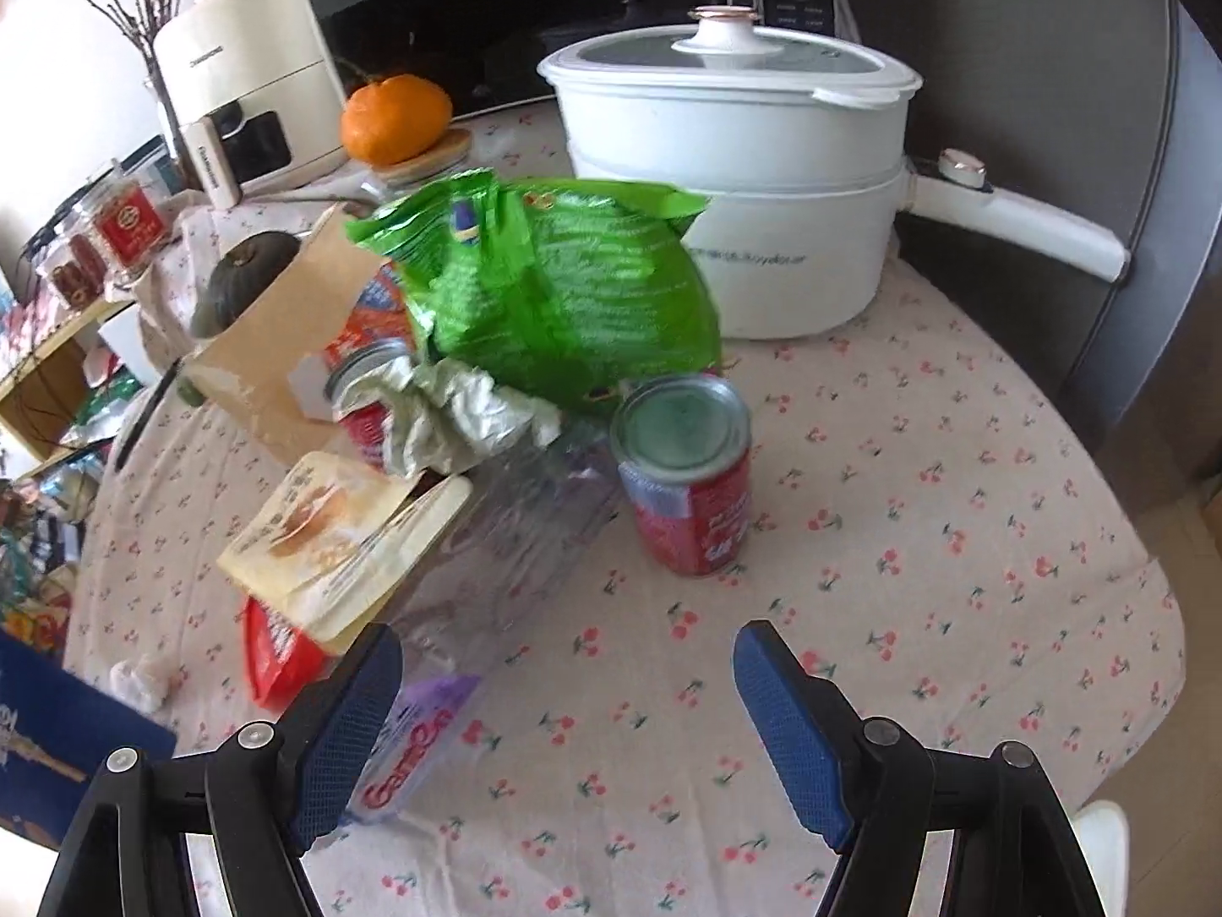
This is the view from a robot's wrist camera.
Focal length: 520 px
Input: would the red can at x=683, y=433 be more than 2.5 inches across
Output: Nope.
